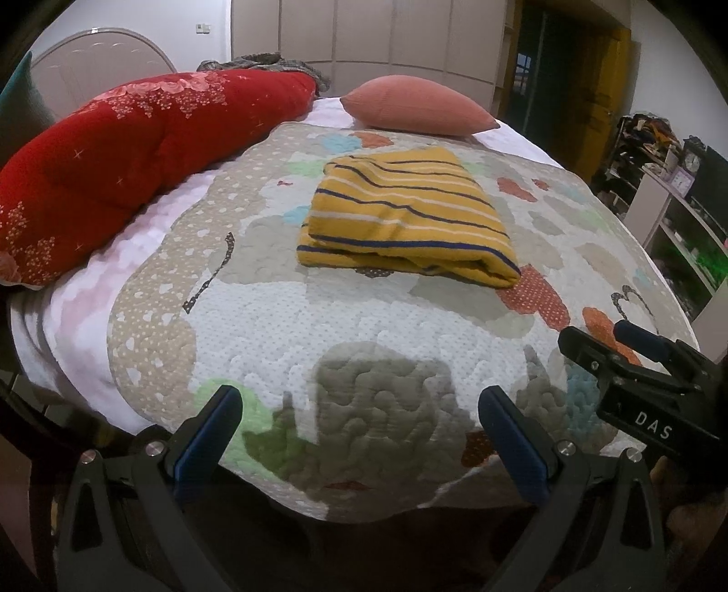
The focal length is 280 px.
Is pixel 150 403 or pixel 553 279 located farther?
pixel 553 279

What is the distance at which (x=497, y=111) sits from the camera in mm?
2101

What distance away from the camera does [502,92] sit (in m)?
1.943

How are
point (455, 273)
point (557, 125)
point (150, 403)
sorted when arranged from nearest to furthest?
point (150, 403) → point (455, 273) → point (557, 125)

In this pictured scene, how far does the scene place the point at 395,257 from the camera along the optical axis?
0.831ft

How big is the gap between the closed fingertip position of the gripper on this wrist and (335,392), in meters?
0.061

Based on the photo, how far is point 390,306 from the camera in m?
0.225

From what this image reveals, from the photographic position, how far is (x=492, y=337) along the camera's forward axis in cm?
21.0

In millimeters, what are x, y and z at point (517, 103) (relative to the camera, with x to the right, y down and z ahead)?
(1764, -2268, 2153)

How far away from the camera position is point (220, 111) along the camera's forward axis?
38.2cm

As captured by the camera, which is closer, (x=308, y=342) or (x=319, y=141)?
(x=308, y=342)

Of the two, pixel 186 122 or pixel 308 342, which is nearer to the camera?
pixel 308 342

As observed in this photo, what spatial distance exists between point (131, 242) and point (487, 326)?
0.464 metres

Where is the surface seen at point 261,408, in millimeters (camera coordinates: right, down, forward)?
(-70, 72, 179)

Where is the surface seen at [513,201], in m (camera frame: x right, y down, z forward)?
(0.259, -0.177, 0.401)

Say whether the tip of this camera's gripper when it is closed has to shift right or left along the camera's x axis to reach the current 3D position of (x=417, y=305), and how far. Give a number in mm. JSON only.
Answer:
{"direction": "right", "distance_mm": 47}

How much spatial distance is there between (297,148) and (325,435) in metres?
0.529

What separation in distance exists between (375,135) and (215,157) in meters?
0.350

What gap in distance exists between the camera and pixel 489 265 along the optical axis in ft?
0.748

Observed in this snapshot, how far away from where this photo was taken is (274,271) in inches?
9.71

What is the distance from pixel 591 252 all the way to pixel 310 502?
498 mm

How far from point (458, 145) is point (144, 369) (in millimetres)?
736

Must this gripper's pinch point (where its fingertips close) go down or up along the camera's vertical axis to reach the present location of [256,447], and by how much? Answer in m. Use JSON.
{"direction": "down", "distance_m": 0.070}

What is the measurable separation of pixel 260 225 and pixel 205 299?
126 millimetres

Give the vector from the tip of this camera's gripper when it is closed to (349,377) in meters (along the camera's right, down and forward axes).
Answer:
(-0.007, 0.015, 0.058)

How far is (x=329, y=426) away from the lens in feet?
0.585

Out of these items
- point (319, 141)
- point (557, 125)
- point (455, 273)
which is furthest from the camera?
point (557, 125)
